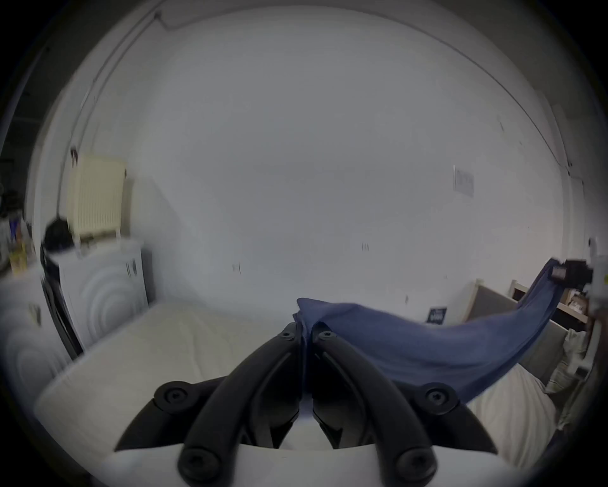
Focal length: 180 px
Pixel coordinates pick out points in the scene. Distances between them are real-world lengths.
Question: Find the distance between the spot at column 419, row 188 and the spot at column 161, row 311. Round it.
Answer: approx 151 cm

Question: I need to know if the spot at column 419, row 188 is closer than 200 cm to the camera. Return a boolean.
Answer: True

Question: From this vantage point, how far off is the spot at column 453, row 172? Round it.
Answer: Maybe 81 cm.

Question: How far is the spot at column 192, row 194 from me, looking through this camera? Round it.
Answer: The depth is 86 cm.

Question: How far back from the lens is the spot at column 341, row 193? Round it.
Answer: 85 cm or so.

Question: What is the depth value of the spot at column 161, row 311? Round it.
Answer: The camera is 70 cm from the spot at column 161, row 311.

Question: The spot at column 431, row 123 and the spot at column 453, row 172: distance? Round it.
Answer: About 33 cm apart.

